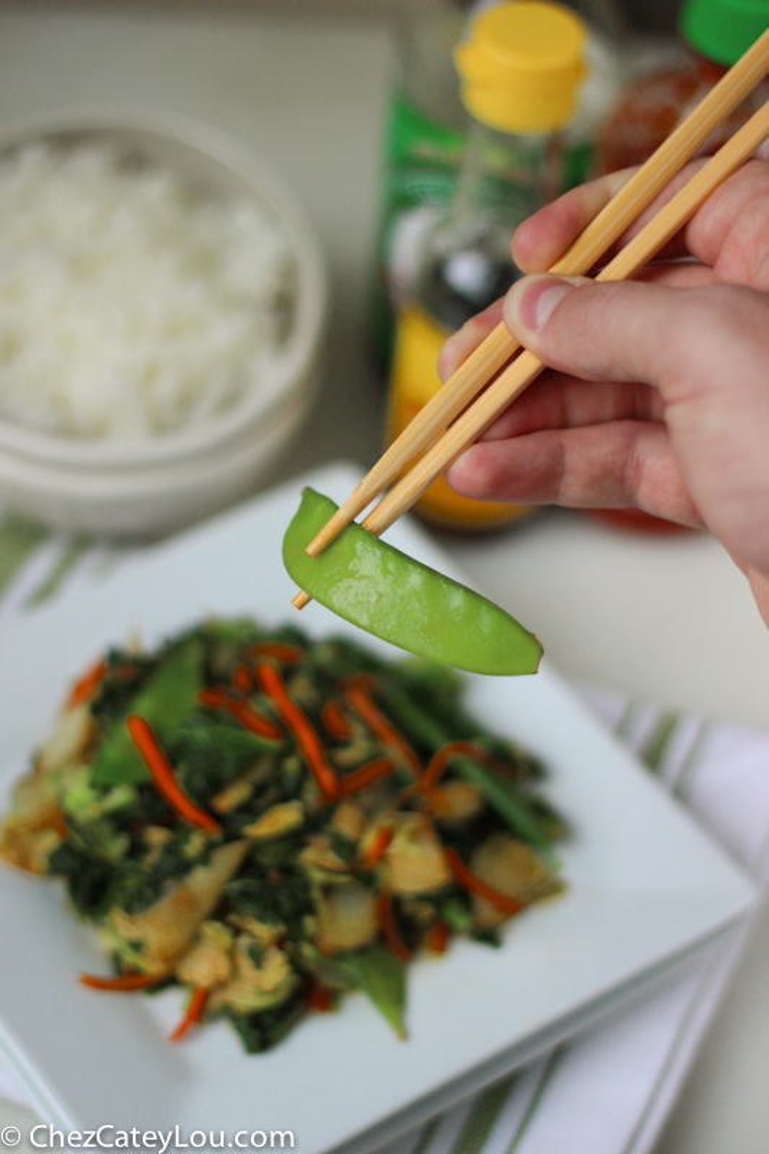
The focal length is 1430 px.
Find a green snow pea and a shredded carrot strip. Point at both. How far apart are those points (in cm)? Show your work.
Green snow pea: pixel (404, 597), depth ~ 31.6 cm
Shredded carrot strip: pixel (299, 727), depth ~ 46.0 cm
Gap in the image plane ~ 5.4 cm
Depth gap = 46.0 - 31.6 = 14.4 cm
Distance = sqrt(gap in the image plane**2 + depth gap**2) = sqrt(5.4**2 + 14.4**2) = 15.4 cm
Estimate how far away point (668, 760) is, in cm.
50.1
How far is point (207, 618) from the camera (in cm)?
51.4
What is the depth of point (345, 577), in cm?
32.0
